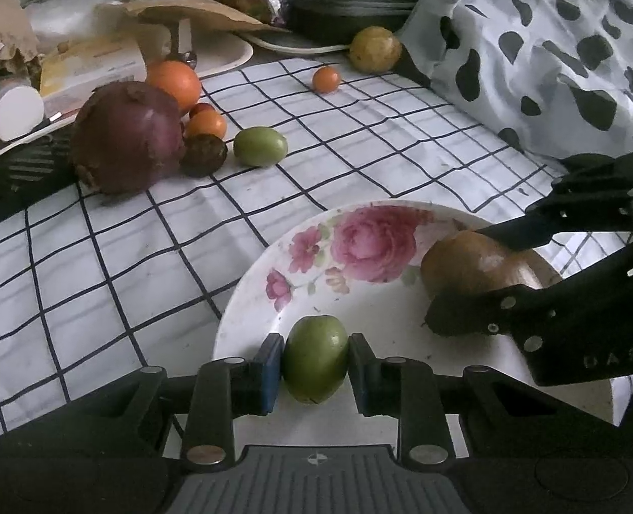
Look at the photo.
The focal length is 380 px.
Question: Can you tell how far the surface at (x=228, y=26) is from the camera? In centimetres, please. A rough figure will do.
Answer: Its depth is about 36 cm.

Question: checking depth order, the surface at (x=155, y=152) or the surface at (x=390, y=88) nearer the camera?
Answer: That's the surface at (x=155, y=152).

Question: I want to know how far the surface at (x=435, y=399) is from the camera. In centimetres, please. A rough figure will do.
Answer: I'd estimate 8 cm.

